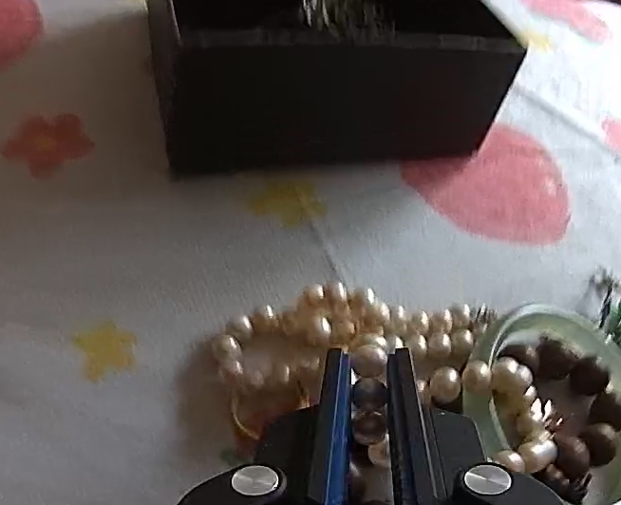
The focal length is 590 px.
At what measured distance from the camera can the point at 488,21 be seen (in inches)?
8.31

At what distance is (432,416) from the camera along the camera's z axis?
0.328 ft

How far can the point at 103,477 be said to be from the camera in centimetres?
13.3

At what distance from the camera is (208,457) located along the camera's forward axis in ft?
0.466

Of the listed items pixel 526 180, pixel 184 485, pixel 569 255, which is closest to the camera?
pixel 184 485

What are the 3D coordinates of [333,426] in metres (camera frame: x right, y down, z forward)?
(0.003, 0.029, 0.094)

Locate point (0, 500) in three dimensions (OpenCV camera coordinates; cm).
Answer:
(-7.9, 6.2, 12.3)

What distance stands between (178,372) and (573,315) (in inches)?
4.84

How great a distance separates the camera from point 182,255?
180 mm

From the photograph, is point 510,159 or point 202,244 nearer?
point 202,244

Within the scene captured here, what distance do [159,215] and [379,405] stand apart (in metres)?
0.103

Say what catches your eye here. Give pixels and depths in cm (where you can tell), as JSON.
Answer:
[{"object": "black box", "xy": [324, 70], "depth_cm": 17.8}, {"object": "pearl necklace", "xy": [314, 331]}]

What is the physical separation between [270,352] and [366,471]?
43mm

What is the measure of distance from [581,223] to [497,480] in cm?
17.6

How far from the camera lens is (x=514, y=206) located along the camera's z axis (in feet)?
0.733

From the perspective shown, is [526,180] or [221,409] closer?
[221,409]

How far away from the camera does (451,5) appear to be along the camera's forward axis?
23.2 centimetres

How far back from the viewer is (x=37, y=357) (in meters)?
0.149
